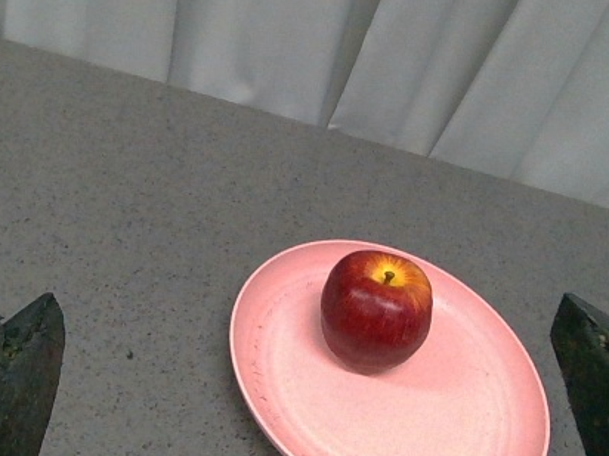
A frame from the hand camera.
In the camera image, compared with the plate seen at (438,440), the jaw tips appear higher.
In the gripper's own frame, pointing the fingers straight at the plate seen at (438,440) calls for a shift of 115 mm right and 261 mm down.
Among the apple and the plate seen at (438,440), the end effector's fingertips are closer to the apple.
